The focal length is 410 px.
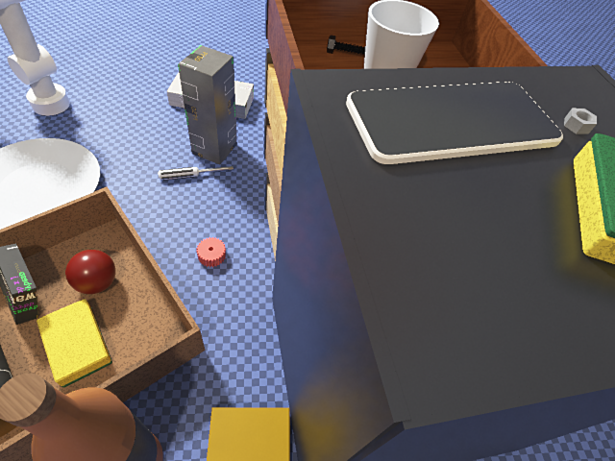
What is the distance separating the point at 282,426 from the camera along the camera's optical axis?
1.707 feet

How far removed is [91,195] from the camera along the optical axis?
2.133 ft

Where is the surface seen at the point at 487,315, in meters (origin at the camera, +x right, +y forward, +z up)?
(0.096, 0.218, -0.045)

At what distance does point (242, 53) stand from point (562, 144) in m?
0.930

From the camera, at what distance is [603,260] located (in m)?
0.247

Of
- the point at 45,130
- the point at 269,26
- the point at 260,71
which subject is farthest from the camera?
the point at 260,71

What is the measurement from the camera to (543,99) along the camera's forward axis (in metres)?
0.349

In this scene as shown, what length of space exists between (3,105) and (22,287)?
0.528m

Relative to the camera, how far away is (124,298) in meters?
0.629

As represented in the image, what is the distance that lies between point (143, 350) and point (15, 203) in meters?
0.371

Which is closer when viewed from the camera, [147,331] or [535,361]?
[535,361]

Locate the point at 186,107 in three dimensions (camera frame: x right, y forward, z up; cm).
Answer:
(-21.8, 73.9, 22.3)

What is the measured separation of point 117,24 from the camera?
1090mm

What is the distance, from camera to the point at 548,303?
0.744 feet

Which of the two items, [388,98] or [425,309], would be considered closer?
[425,309]

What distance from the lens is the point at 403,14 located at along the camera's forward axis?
47.4cm

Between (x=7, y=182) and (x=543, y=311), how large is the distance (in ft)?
2.791
